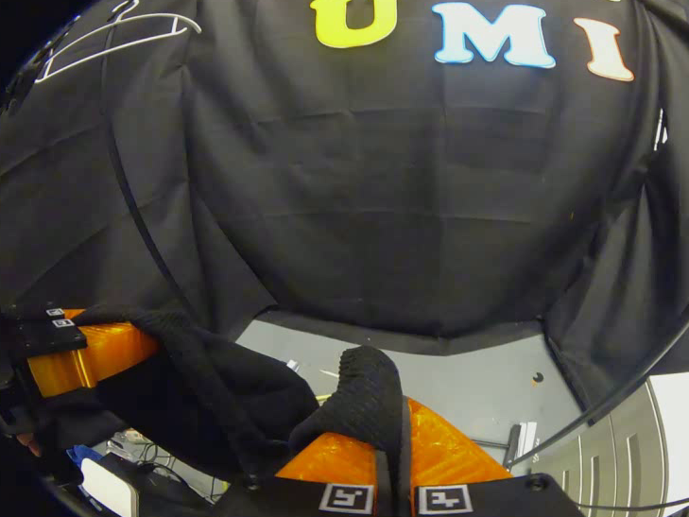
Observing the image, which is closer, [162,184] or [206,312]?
[162,184]

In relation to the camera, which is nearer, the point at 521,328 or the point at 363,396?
the point at 363,396

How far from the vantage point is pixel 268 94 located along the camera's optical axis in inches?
31.19

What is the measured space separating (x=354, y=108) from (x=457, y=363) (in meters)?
0.950

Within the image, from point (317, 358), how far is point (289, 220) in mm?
514

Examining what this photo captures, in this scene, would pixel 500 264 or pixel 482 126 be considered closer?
pixel 482 126

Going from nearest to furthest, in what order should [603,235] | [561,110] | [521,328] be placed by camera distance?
[561,110]
[603,235]
[521,328]

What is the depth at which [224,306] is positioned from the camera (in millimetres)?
1097

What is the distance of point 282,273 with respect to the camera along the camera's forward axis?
1.044 metres

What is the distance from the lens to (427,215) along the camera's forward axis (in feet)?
2.687

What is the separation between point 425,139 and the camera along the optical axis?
2.406 feet

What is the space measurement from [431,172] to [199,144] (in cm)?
77.2

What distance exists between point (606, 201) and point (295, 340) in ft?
3.902

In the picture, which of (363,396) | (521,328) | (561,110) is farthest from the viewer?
(521,328)

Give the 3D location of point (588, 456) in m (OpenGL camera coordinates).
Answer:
(0.395, -0.386, -0.272)

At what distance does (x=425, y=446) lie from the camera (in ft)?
0.283

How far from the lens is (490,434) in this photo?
0.635 metres

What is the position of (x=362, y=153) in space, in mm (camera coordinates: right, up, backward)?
(41, 333, -802)

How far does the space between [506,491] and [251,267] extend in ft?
3.698

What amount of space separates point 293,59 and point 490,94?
0.593 metres

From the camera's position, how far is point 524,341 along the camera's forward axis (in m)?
0.907

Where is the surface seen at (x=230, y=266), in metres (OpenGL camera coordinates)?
(-0.428, -0.027, -1.069)

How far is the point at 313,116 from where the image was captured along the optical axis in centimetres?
79.6
